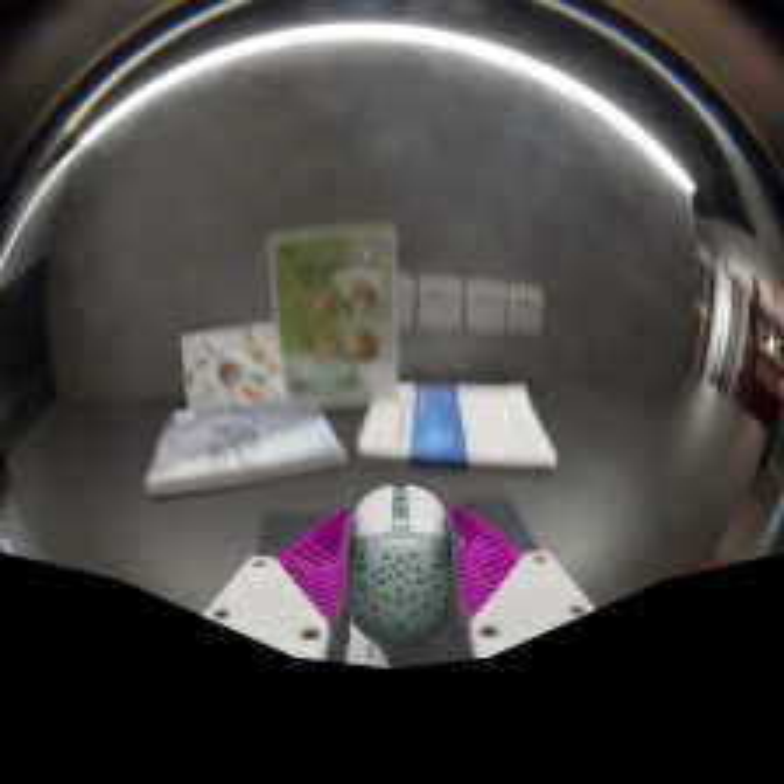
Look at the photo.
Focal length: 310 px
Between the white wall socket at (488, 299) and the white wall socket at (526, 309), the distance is 10.3 centimetres.
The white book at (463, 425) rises 3.4 centimetres from the table.
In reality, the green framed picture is 20.2 centimetres wide.
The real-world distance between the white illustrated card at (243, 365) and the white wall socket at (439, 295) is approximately 41.7 centimetres.
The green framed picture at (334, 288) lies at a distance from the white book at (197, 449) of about 34.7 centimetres.
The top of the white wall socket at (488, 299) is 24.6 centimetres above the table.
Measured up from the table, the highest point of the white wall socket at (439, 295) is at 24.4 centimetres.
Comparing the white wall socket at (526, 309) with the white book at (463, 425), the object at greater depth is the white wall socket.
